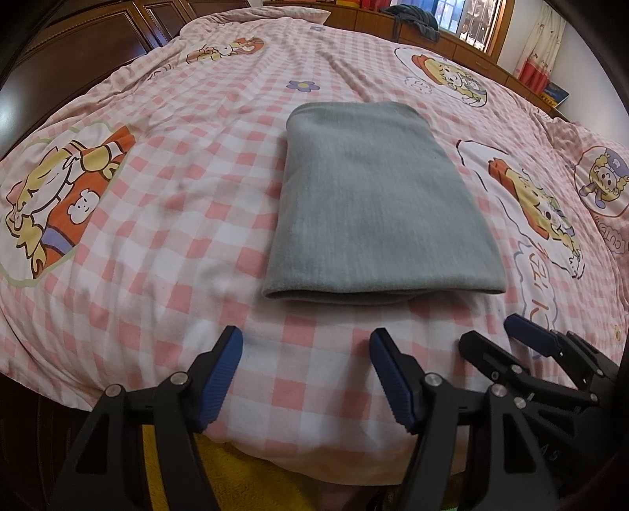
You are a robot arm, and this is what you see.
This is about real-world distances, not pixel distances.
The segment joining point (205, 392) and point (207, 309) has a length of 0.062 meters.
The z-distance from the camera to point (376, 104) is 0.203 meters.
Point (333, 181) and point (140, 179) sit about 0.172 meters from each other.
Of point (140, 179) and point (207, 309), the one sitting further away is point (140, 179).
From where the picture was taken, point (320, 323) is about 0.129 meters away.
Measured from the camera, the closer of point (205, 392) and point (333, 181) is point (205, 392).
From the viewpoint of this photo, point (171, 208) is 0.157 meters away.
